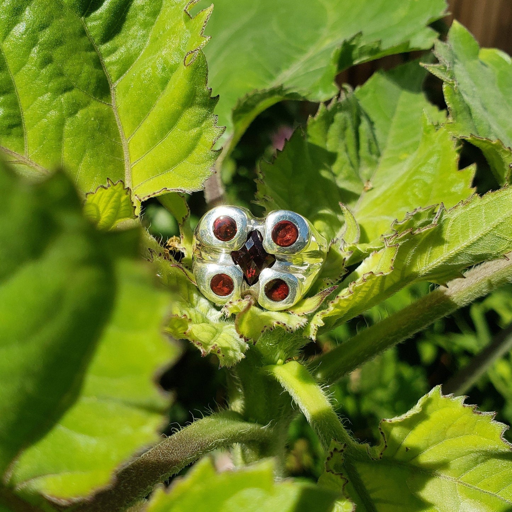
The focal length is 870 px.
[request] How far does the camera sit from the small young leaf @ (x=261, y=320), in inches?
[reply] 6.0
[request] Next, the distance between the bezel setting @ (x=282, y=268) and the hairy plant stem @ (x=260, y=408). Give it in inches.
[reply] 1.2
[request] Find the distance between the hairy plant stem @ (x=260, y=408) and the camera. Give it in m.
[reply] 0.170
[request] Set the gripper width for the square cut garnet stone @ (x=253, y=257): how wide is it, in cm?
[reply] 0.8
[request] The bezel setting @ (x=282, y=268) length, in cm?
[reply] 2.3
